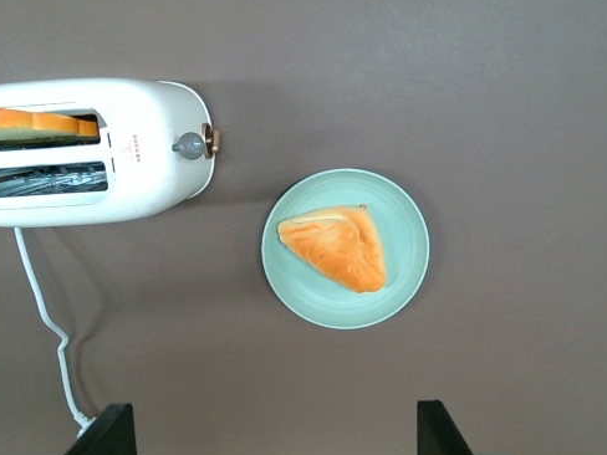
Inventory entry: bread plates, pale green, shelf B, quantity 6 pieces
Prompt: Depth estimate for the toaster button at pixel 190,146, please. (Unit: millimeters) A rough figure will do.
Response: 423

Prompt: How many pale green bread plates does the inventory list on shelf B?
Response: The inventory lists 6 pieces.

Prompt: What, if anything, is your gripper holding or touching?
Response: The gripper is open and isn't holding anything.

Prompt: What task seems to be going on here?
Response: It looks like bread is being toasted or moved between the toaster and the plate.

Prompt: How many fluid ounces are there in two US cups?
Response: There are 16 US fluid ounces in two US cups.

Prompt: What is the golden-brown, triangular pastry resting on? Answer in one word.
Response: Plate

